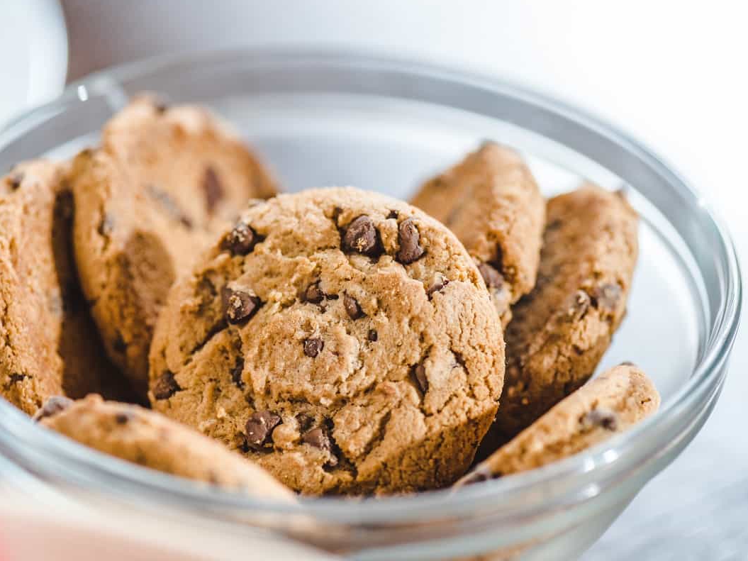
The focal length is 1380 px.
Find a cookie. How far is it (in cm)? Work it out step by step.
Location: (336, 344)
Opposite edges: (162, 313), (502, 374)
Size in pixels = √((502 - 162)² + (374 - 313)²) = 345 px
True size ≈ 5.9 cm
Depth = focal length × true size / size in pixels = 1380 × 5.9 / 345 = 23.6 cm
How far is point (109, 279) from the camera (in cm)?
25.6
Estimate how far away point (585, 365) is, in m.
0.25
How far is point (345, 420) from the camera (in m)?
0.23
